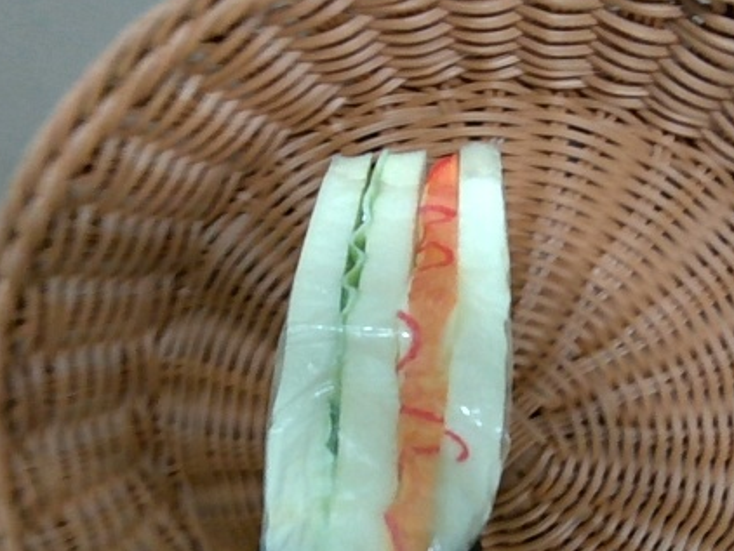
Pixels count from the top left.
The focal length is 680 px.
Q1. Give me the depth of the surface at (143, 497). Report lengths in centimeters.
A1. 23.1 cm

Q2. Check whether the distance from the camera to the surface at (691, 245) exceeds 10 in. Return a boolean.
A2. False

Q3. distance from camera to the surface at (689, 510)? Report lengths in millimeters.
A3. 207 mm

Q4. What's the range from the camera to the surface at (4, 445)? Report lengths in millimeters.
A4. 198 mm

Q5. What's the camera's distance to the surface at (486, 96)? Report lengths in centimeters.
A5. 20.6 cm

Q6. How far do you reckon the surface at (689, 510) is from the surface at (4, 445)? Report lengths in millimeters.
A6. 210 mm

